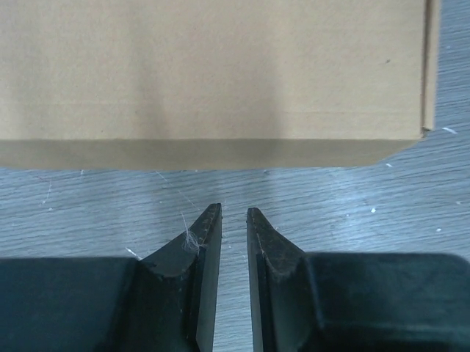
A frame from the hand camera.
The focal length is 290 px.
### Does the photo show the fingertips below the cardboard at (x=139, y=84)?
Yes.

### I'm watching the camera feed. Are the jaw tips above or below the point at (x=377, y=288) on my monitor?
Above.

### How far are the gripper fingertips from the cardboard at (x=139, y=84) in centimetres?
7.7 cm.

